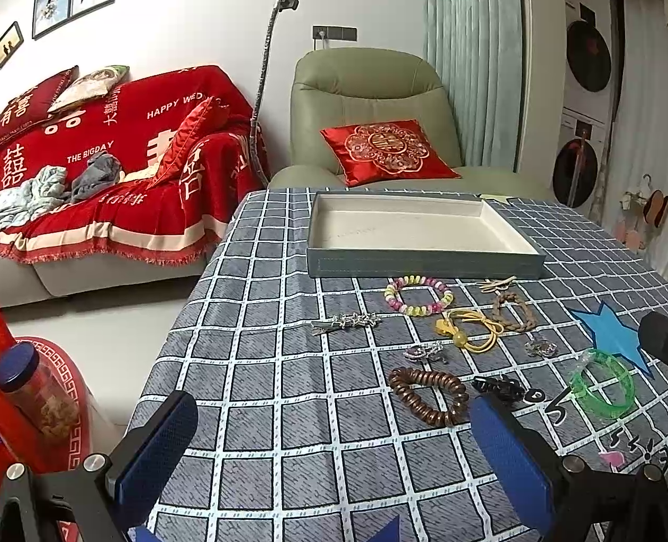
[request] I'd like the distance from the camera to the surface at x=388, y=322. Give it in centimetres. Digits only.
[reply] 29.0
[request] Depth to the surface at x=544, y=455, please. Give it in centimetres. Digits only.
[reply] 6.2
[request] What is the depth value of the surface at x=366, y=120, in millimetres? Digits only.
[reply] 1301
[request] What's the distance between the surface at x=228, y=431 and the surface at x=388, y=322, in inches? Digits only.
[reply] 6.5
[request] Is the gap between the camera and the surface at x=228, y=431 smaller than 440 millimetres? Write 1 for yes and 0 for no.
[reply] 1
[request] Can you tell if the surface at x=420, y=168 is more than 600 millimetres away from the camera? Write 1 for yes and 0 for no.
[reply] 1
